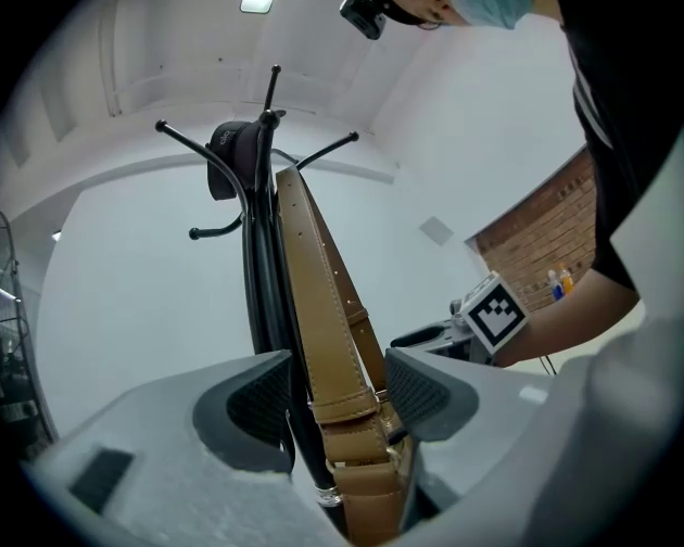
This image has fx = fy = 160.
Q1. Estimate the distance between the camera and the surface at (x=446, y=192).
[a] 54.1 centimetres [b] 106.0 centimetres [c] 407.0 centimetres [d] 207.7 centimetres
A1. [b]

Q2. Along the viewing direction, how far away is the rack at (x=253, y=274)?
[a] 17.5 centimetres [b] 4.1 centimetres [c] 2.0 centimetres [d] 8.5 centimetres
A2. [a]

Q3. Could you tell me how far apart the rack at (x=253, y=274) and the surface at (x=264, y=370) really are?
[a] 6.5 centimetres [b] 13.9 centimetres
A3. [b]

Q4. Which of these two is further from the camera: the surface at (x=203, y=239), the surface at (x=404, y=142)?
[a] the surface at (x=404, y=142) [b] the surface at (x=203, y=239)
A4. [a]

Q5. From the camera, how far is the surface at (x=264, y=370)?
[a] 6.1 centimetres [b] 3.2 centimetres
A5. [a]

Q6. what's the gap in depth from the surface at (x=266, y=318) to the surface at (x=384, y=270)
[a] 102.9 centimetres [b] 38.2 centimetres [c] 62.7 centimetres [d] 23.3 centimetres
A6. [c]

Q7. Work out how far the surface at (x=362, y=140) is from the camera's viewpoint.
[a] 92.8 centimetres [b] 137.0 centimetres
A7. [b]

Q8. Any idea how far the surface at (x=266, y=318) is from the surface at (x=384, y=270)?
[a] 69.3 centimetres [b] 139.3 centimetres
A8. [a]

